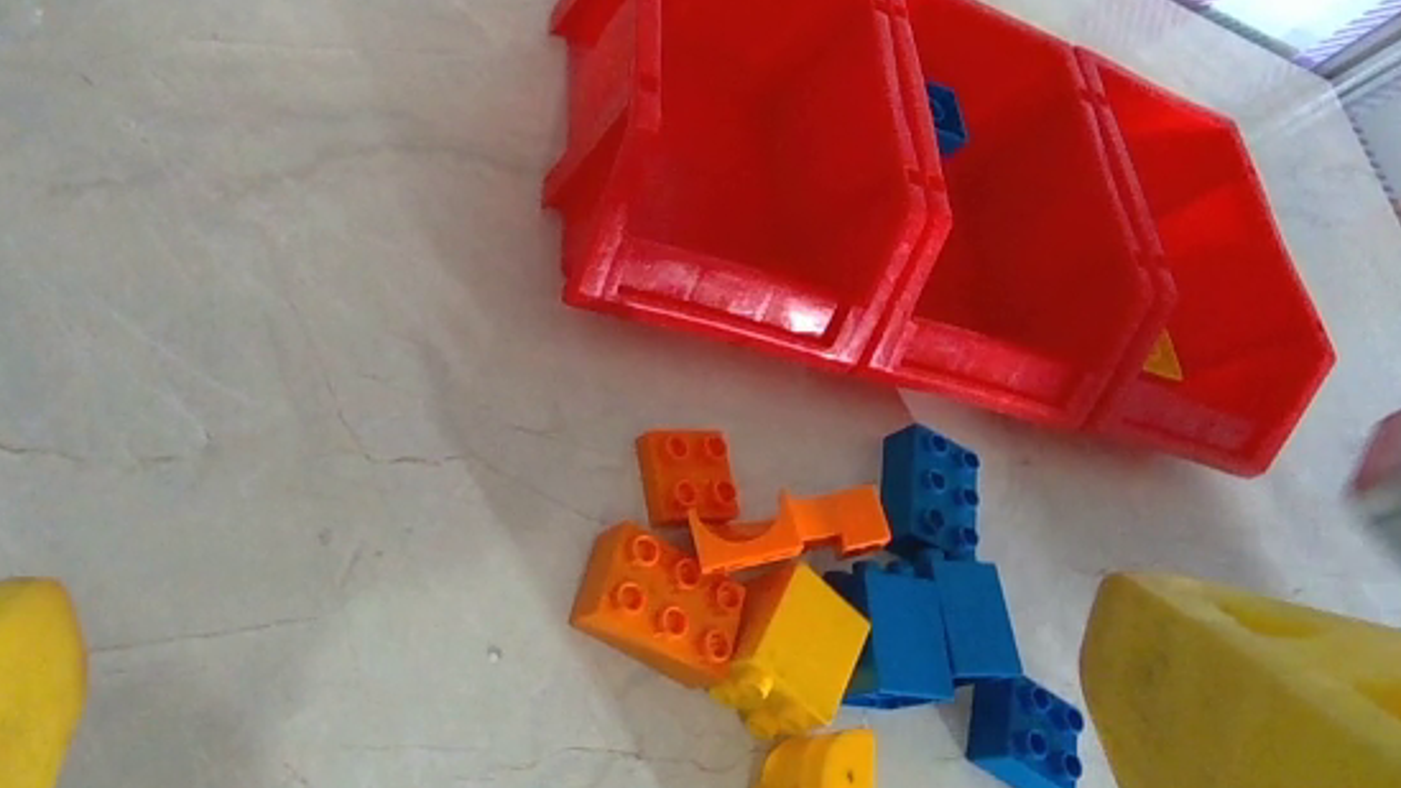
Operator: If the blue brick at <1027, 728> gets towed away from the middle of the image, which side goes last, left or right?
A. right
B. left
Robot: B
Operator: Poking the yellow cube at <800, 643> so it drifts toward the blue brick at <1027, 728>: left or right side, as the camera sees it?
A. right
B. left
Robot: B
